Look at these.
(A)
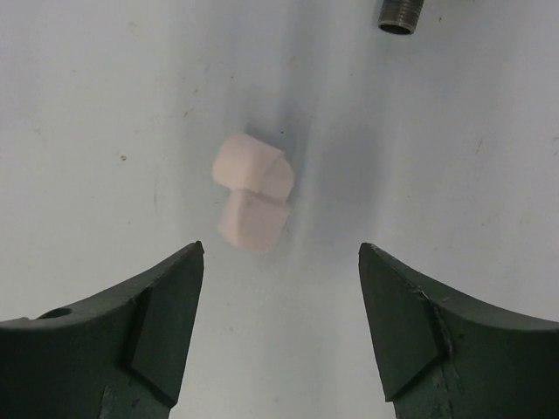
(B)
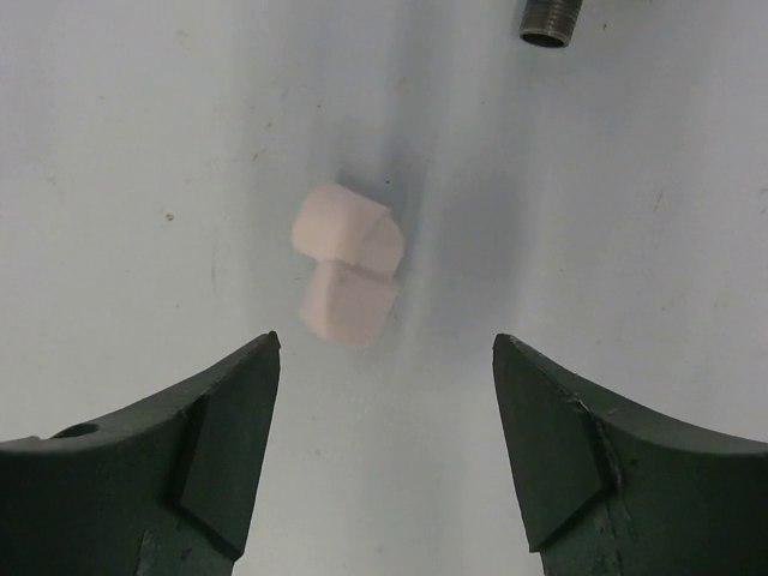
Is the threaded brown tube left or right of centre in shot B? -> Right
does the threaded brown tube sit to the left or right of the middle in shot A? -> Right
